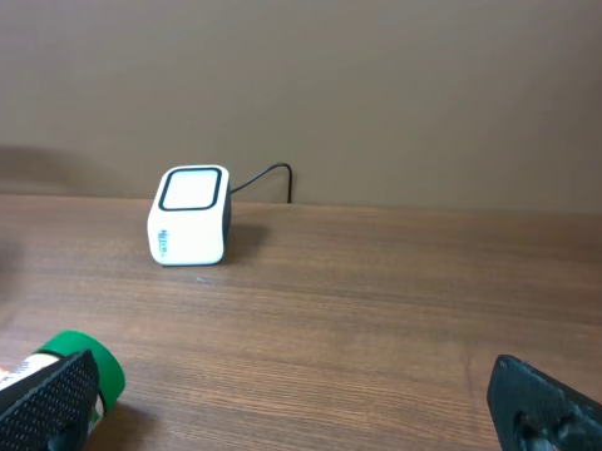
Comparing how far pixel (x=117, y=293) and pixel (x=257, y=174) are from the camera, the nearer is pixel (x=117, y=293).
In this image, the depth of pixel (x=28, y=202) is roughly 699 millimetres.
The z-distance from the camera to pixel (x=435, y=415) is 294 millimetres.
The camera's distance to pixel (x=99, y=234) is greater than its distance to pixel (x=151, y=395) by 257 millimetres.
